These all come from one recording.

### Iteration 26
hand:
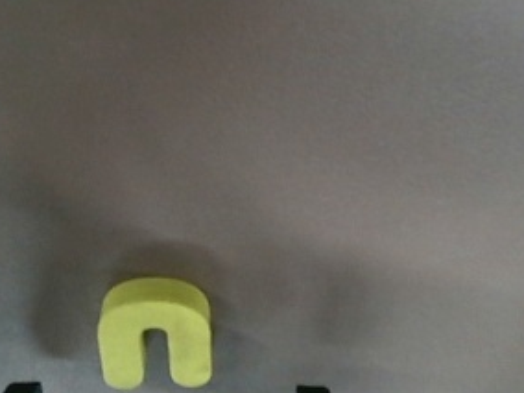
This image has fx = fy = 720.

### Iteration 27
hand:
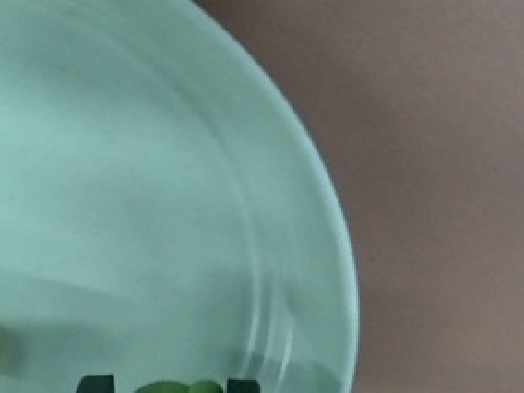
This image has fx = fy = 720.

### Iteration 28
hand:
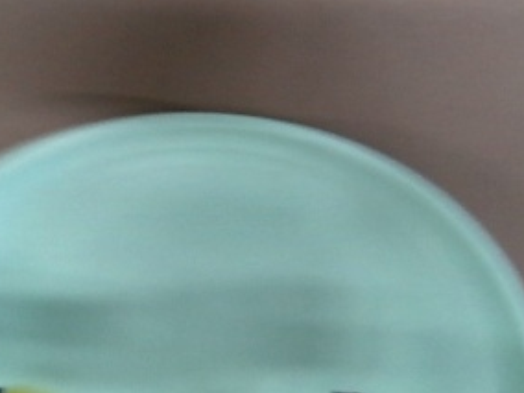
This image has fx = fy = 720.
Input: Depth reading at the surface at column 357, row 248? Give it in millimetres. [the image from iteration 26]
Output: About 148 millimetres.

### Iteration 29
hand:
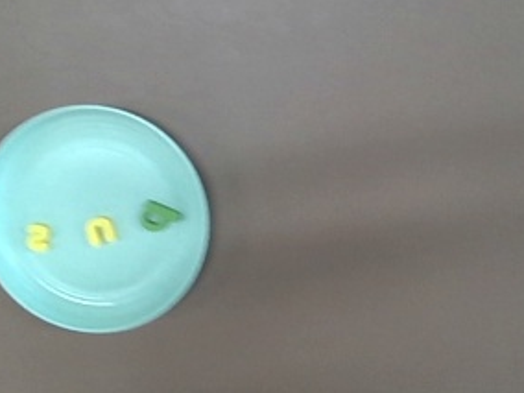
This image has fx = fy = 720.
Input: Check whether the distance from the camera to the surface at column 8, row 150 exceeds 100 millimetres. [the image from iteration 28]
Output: Yes.
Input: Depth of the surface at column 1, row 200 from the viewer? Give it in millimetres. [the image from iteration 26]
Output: About 135 millimetres.
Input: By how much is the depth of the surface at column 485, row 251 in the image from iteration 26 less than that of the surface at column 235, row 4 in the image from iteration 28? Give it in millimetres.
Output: 41 millimetres.
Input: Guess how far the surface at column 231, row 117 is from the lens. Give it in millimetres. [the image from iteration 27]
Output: About 158 millimetres.
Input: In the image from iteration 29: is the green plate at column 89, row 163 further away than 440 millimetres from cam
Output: Yes.
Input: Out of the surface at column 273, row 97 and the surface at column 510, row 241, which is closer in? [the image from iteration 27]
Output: The surface at column 273, row 97.
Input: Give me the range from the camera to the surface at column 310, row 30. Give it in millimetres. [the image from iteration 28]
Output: About 195 millimetres.
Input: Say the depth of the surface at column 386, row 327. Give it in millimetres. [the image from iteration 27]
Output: About 194 millimetres.
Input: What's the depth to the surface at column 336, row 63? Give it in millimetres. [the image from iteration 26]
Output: About 127 millimetres.
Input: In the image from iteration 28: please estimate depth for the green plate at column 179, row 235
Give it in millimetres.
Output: About 207 millimetres.
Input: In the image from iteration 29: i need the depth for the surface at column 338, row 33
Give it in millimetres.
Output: About 587 millimetres.
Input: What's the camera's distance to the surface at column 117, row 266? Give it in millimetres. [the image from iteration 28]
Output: About 209 millimetres.
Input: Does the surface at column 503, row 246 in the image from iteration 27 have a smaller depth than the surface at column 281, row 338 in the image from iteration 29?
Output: Yes.
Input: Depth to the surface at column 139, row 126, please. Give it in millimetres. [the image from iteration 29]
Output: About 595 millimetres.
